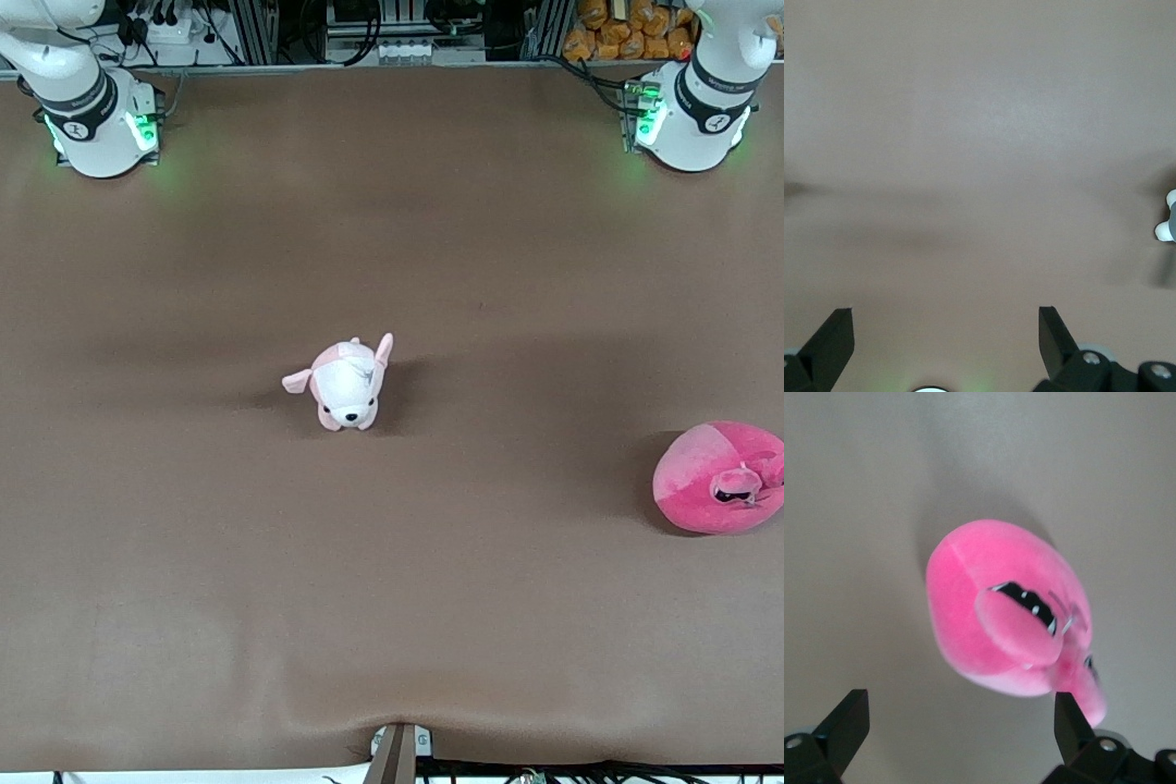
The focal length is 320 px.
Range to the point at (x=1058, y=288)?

The point at (x=1058, y=288) sits 27.0 inches from the camera.

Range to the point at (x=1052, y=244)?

The point at (x=1052, y=244) sits 26.4 inches from the camera.

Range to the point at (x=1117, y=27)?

The point at (x=1117, y=27) sits 24.1 inches from the camera.

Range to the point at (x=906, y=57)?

The point at (x=906, y=57) sits 23.6 inches from the camera.

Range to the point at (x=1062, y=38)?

The point at (x=1062, y=38) sits 24.0 inches from the camera.

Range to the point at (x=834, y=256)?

The point at (x=834, y=256) sits 25.7 inches from the camera.

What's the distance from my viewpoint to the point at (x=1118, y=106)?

The estimated depth of the point at (x=1118, y=106) from the camera is 25.0 inches.

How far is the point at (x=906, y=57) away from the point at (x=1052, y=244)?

In the real scene, the point at (x=906, y=57) and the point at (x=1052, y=244) are separated by 18.7 inches, point to point.

